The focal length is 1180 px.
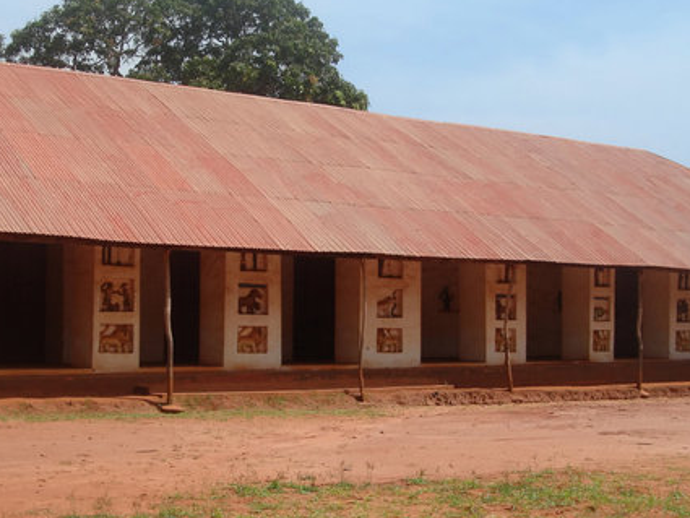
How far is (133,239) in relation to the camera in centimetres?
1619

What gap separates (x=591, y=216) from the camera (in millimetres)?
23906

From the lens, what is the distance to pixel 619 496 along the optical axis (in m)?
9.74

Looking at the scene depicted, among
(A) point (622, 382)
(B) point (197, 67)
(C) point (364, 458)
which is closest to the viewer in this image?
(C) point (364, 458)

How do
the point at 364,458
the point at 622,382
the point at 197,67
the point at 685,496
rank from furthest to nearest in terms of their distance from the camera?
1. the point at 197,67
2. the point at 622,382
3. the point at 364,458
4. the point at 685,496

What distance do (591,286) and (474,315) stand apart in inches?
111

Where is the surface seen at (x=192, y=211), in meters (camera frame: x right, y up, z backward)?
(-2.30, 0.71, -17.70)

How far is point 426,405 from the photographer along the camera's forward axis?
1944cm

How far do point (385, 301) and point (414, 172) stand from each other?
392cm

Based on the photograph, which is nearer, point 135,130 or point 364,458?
point 364,458

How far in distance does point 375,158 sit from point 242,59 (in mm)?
14702

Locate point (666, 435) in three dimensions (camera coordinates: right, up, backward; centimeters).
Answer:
(401, -221, -1488)

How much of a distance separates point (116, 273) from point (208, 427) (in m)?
3.53

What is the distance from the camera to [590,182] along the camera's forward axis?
26.3 meters

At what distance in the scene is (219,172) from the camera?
1954cm

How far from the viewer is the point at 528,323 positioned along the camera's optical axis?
25.6 metres

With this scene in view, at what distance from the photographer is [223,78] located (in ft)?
119

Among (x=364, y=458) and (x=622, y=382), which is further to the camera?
(x=622, y=382)

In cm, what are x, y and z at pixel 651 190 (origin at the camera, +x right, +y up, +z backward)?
(705, 157, -2743)

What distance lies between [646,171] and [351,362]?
12.4 meters

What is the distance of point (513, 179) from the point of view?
24.5 m

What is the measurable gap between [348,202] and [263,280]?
2.48 m

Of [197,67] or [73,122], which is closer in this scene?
[73,122]
